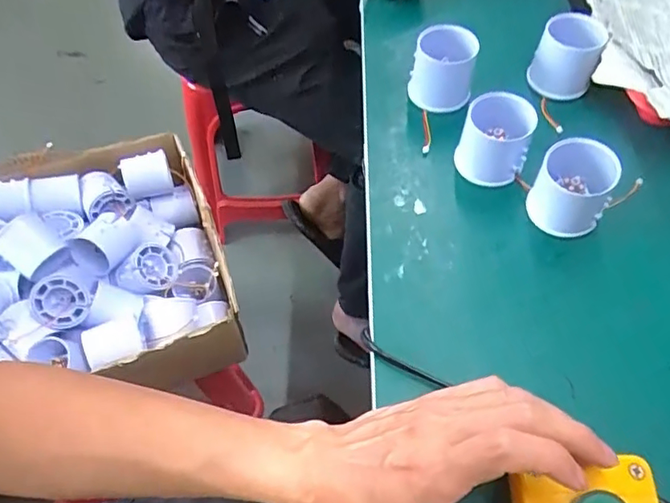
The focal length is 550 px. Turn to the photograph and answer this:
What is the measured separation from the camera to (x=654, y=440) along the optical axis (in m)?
0.341

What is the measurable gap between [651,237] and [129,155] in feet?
1.845

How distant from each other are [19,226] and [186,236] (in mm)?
181

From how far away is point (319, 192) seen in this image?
108.9 cm

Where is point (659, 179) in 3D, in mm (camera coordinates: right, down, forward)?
(253, -56, 431)

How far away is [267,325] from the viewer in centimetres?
122.0

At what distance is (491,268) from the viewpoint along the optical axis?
0.403 metres

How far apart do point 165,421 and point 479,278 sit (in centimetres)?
23.3

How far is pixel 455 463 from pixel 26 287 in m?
0.520

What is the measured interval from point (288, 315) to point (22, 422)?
891 mm

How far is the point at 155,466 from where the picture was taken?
31.3 cm

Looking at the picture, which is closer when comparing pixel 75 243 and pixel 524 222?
pixel 524 222

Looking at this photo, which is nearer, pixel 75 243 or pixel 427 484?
pixel 427 484

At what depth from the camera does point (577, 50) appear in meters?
0.444

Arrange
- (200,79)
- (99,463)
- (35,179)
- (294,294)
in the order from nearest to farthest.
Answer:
(99,463) < (35,179) < (200,79) < (294,294)

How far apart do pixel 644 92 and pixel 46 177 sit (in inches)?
25.13

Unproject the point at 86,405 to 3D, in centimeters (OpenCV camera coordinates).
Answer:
(-14.3, 8.8, 31.7)

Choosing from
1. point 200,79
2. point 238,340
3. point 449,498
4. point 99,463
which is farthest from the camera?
point 200,79

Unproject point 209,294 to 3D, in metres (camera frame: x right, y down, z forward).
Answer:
(-0.148, 0.050, 0.649)

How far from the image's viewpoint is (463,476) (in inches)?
9.83

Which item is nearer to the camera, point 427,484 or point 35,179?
point 427,484

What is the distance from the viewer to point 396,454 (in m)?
0.277

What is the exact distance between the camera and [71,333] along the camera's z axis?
567mm
